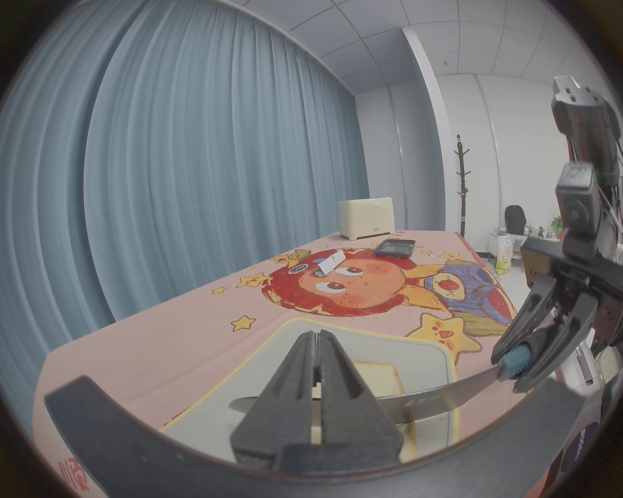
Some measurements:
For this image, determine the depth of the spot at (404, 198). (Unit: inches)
~78.5 in
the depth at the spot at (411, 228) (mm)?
~2038 mm
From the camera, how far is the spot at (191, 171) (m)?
~0.652 m
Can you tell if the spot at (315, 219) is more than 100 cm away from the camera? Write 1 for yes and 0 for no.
1
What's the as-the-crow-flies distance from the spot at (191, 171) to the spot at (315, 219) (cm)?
~98.1 cm
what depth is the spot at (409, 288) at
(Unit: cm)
~26.1 cm
